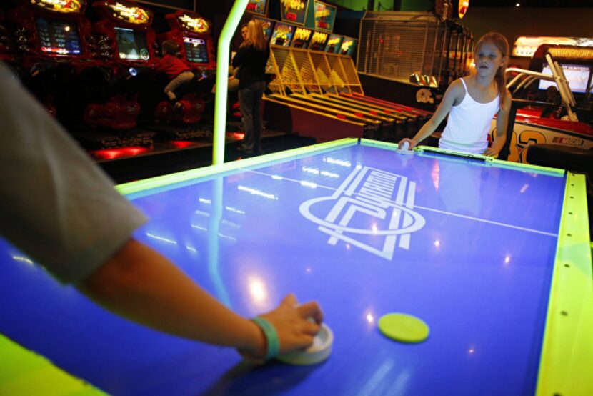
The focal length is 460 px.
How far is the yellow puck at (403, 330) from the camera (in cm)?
87.1
